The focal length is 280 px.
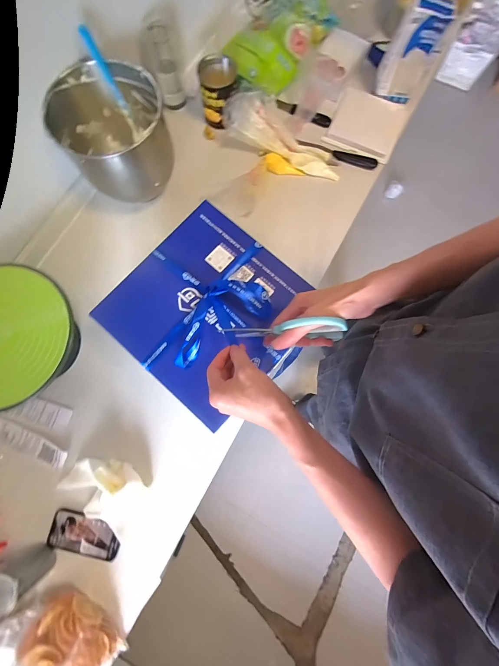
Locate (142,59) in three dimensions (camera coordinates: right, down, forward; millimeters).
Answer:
(-256, -655, 668)

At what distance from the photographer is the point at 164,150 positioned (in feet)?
2.057

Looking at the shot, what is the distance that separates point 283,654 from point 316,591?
0.371 metres

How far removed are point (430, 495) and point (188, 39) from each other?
3.870ft

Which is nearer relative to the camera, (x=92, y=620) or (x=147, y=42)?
(x=92, y=620)

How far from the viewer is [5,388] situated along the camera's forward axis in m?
0.507

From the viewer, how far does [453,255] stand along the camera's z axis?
1.038 feet

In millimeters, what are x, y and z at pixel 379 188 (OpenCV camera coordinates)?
(788, -875, 1686)

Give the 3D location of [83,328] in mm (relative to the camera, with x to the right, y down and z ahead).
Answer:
(-397, -11, 665)

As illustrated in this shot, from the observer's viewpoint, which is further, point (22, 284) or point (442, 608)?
point (22, 284)

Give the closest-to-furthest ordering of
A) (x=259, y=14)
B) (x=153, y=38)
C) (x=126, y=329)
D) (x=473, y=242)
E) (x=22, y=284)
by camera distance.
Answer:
1. (x=473, y=242)
2. (x=126, y=329)
3. (x=22, y=284)
4. (x=153, y=38)
5. (x=259, y=14)

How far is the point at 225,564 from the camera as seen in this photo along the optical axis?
1.274 metres

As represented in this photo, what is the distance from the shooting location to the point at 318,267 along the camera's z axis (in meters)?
0.809

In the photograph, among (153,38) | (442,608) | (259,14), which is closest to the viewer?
(442,608)

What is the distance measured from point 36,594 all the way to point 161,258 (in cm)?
71.2

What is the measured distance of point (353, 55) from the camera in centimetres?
81.2

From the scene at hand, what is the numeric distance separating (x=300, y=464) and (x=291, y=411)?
2.30 inches

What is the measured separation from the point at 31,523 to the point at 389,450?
29.83 inches

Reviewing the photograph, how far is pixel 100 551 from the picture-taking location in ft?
1.887

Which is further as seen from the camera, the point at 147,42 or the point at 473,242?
the point at 147,42

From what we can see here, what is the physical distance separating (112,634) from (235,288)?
0.705 meters

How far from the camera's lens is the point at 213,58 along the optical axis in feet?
2.247

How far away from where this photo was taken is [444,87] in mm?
1757
